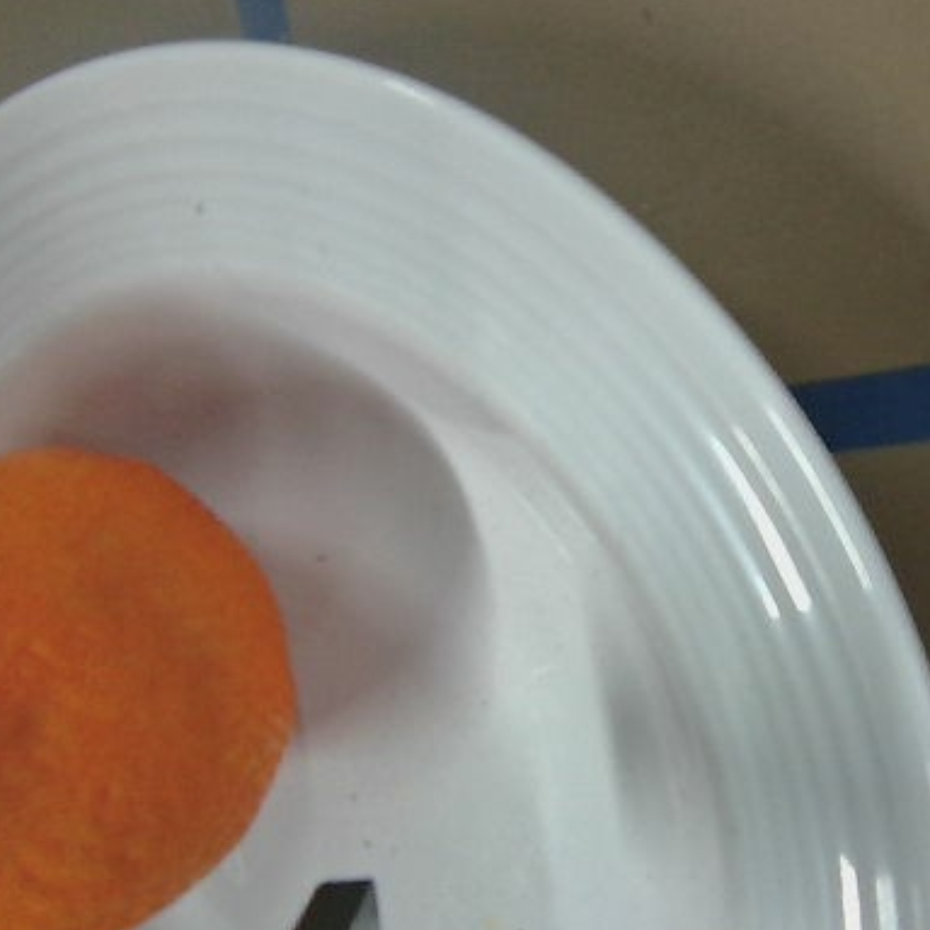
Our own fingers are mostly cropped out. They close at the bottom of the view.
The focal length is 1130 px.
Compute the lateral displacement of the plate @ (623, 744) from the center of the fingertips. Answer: left 1.3 cm
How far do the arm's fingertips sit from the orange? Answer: 9.0 cm
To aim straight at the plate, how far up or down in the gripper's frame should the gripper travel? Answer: up 2.1 cm
